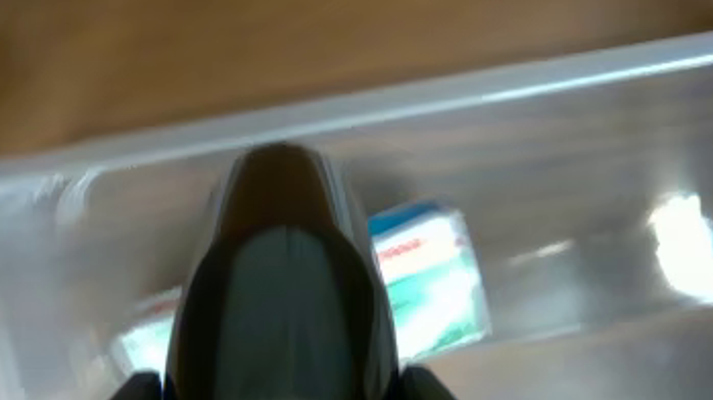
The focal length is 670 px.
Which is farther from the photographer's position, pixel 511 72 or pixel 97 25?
pixel 511 72

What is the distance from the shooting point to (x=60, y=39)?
0.755 feet

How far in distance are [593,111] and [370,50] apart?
93 mm

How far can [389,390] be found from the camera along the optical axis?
3.78 inches

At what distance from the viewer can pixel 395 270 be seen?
0.777ft

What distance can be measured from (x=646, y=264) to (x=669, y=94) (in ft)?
0.23

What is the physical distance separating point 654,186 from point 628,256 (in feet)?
0.10

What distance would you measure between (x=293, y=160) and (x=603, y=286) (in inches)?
7.72

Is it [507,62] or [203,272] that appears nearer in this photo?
[203,272]

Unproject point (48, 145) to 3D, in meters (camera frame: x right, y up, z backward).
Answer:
(-0.116, 0.020, -0.238)

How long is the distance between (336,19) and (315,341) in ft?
0.59

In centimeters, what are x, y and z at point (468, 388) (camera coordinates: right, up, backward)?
(4.6, -8.0, -29.1)

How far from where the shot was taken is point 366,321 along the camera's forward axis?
9.7 cm

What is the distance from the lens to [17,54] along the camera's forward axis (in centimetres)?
22.9

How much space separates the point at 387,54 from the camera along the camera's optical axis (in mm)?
252

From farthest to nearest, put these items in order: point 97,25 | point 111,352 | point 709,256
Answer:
point 709,256
point 111,352
point 97,25

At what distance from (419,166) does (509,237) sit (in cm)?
4.9

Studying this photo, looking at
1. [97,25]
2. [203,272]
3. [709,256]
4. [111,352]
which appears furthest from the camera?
[709,256]

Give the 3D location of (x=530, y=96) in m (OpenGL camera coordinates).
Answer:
(0.067, 0.041, -0.265)

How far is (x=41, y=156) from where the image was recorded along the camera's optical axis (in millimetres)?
239

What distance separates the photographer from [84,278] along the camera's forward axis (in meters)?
0.25

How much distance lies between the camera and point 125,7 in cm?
23.2

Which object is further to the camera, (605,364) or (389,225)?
(605,364)
